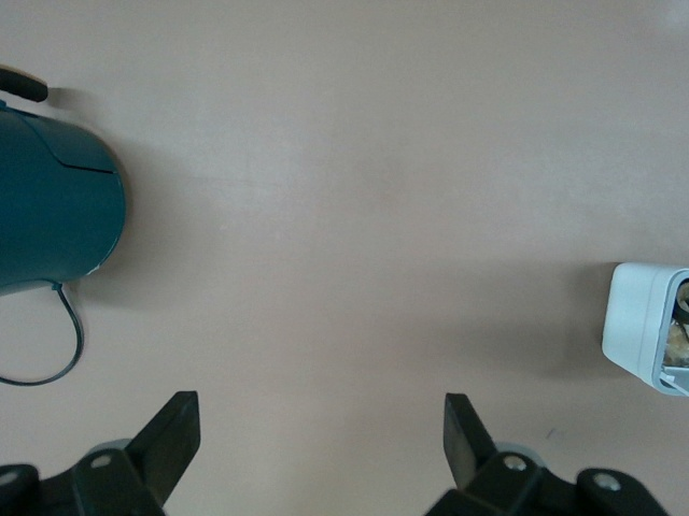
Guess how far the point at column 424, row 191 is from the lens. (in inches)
Estimated at 23.0 inches.

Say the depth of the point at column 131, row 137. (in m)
Roughly 0.589 metres from the viewpoint.

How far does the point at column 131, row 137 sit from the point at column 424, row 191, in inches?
roughly 16.6 inches

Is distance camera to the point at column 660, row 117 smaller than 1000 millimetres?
Yes

